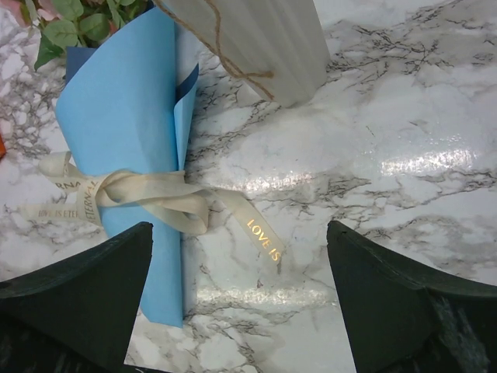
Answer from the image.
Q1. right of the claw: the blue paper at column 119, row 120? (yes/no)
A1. No

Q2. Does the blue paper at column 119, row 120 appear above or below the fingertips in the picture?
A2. Above

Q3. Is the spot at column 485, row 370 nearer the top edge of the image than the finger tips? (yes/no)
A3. No

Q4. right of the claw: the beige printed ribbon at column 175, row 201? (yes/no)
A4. No

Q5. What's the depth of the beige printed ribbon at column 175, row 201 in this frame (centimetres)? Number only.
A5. 32.3

